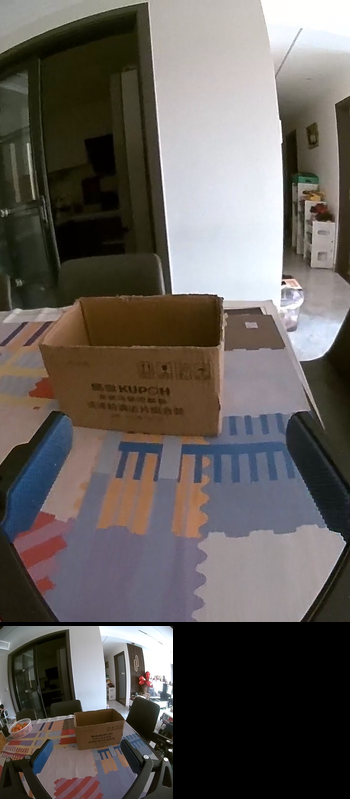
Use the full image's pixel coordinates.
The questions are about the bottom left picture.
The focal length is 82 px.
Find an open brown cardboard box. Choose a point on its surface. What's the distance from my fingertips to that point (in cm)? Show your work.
Where the fingertips would meet: pixel (86, 737), depth ≈ 13.1 cm
Open brown cardboard box: pixel (98, 733), depth ≈ 35.7 cm
Ahead = object depth − fingertip depth = 35.7 − 13.1 = 22.6 cm
Right of the fingertips ≈ 5.3 cm
Down from the fingertips ≈ 4.3 cm
Straight-line distance = √(ahead² + right² + down²) = √(22.6² + 5.3² + 4.3²) = 23.6 cm
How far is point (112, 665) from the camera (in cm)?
306.7
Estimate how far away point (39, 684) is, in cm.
139.7
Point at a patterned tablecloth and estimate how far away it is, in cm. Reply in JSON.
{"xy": [74, 763], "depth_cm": 33.0}
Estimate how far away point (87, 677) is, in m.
1.361
